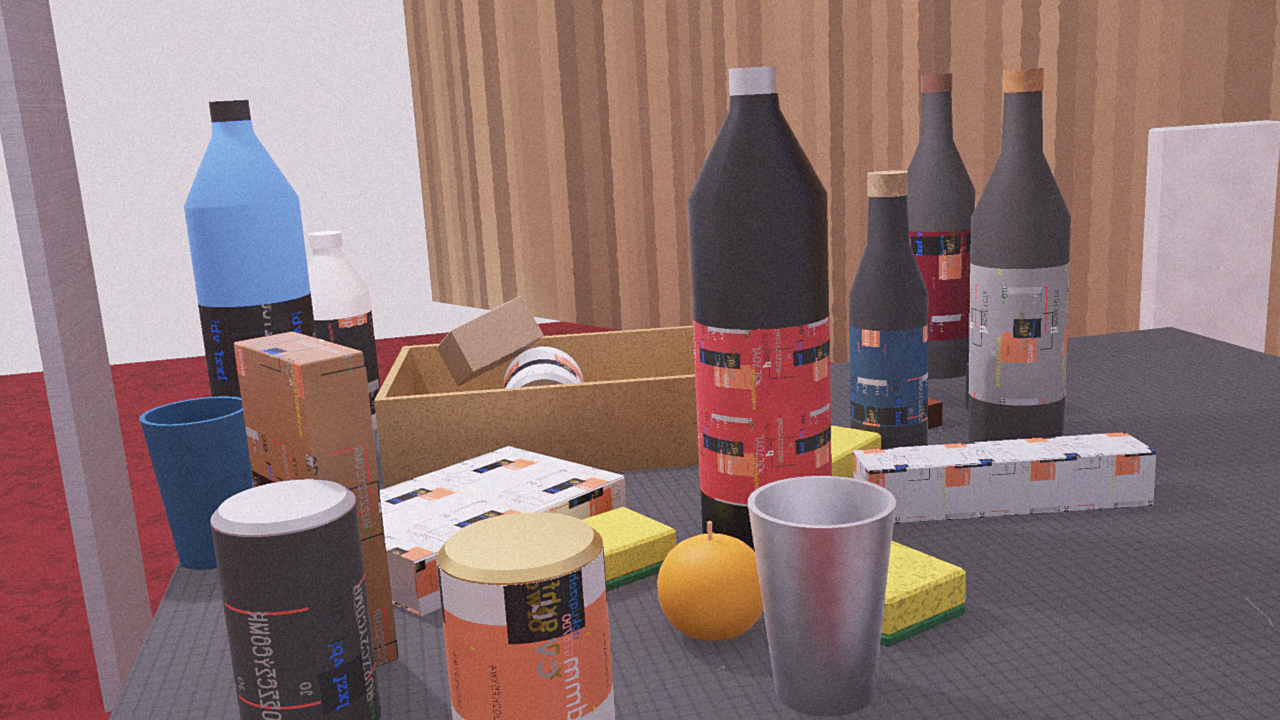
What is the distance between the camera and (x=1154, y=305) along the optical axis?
218.9 centimetres

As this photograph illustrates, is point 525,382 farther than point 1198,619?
Yes

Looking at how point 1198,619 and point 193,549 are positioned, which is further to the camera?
point 193,549

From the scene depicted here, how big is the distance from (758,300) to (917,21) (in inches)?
139.79

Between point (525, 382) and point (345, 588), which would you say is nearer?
point (345, 588)

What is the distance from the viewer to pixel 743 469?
28.27 inches

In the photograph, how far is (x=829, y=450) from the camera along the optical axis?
73.9cm

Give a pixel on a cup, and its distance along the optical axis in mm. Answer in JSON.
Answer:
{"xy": [197, 468], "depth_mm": 750}

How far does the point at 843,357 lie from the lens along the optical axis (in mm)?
4446

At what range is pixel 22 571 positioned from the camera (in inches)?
112.00

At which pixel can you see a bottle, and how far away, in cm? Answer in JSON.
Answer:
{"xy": [1019, 281], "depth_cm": 88.4}

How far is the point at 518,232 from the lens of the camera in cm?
571.0

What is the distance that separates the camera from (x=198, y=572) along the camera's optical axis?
76.9 centimetres

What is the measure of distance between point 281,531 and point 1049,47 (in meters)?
3.61

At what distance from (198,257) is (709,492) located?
44.6 centimetres

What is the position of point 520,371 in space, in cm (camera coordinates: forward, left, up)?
(97.4, 10.3, -1.0)

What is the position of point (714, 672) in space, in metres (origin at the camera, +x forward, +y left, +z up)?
(0.600, -0.039, -0.165)

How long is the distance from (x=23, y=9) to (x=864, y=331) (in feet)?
5.78

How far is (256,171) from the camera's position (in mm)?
879
